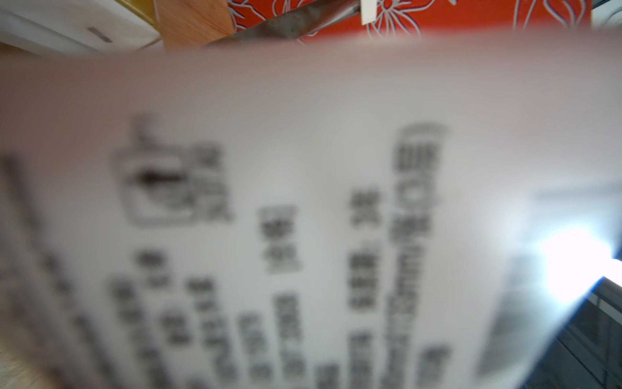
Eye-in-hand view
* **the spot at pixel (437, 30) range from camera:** 634mm
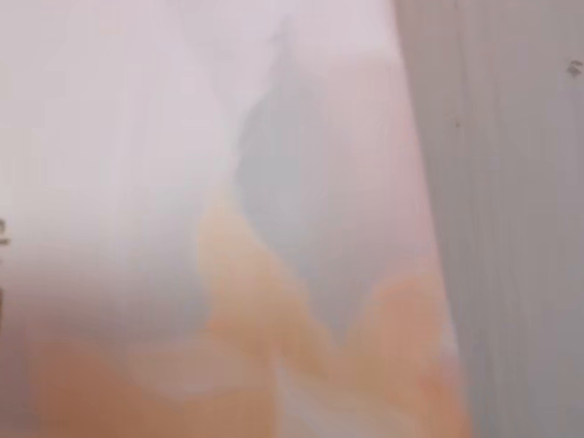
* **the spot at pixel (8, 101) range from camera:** 76mm
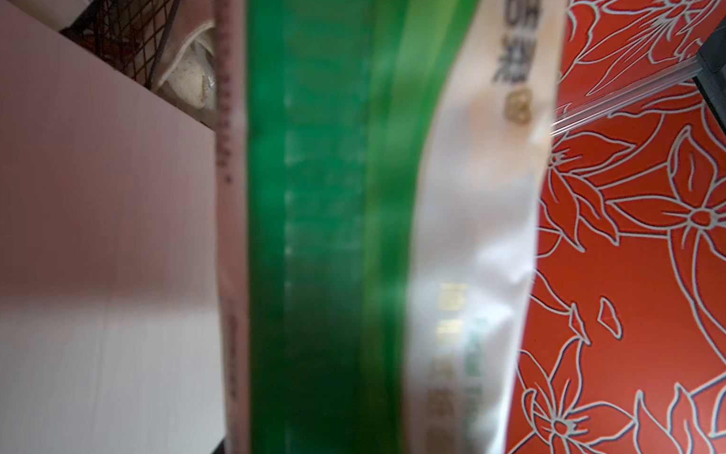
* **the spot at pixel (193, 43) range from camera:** 228mm
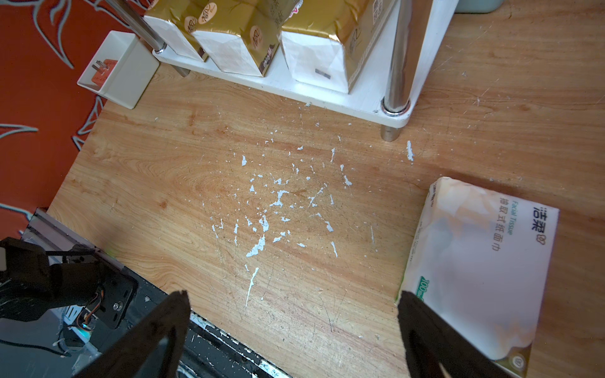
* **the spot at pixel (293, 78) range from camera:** 293mm
